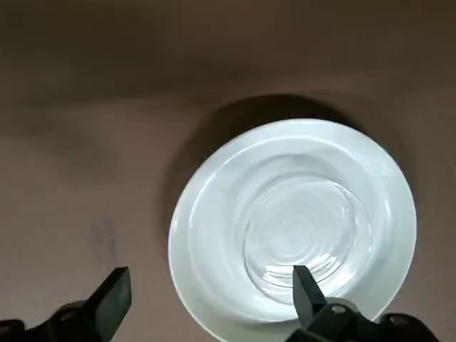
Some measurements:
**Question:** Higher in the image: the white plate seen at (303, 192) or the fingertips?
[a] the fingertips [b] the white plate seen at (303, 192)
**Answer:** b

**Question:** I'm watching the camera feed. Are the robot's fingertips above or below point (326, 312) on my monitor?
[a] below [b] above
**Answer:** b

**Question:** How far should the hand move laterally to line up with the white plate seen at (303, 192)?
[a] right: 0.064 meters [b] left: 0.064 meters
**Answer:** a

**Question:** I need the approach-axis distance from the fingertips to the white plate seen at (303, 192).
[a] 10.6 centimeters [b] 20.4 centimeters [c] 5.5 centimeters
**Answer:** c

